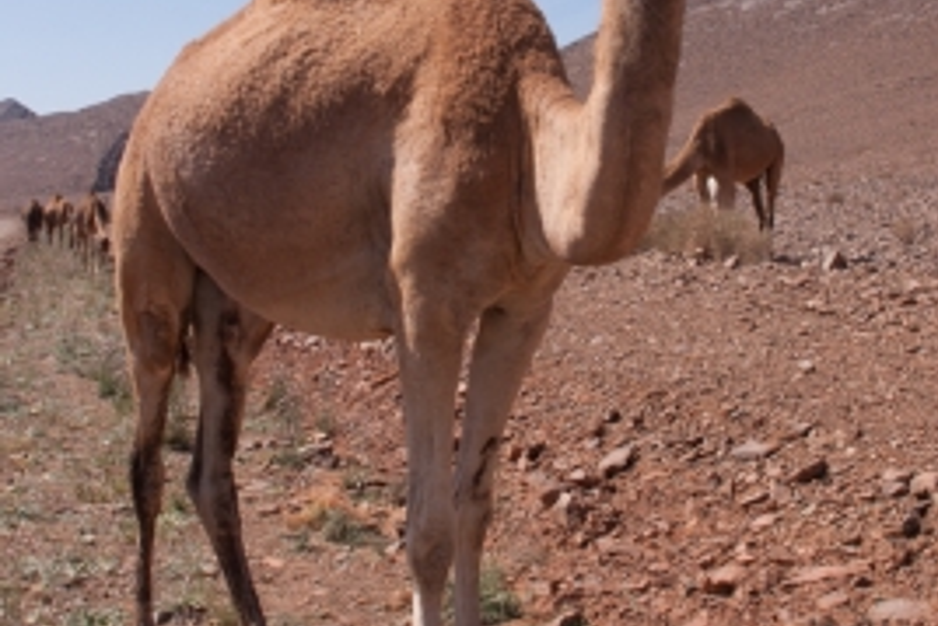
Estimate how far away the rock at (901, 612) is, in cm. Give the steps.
Opposite edges: (869, 609), (928, 611)
Real size ~ 21.4 cm
Size in the image = sqrt((928 - 869)**2 + (611 - 609)**2) = 59 px
Focal length ~ 1650 px
Depth = focal length * real size / size in the image = 1650 * 21.4 / 59 = 598.5 cm
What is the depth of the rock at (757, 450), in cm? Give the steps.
Opposite edges: (731, 449), (778, 449)
Real size ~ 21.0 cm
Size in the image = 778 - 731 = 47 px
Depth = focal length * real size / size in the image = 1650 * 21.0 / 47 = 737.2 cm
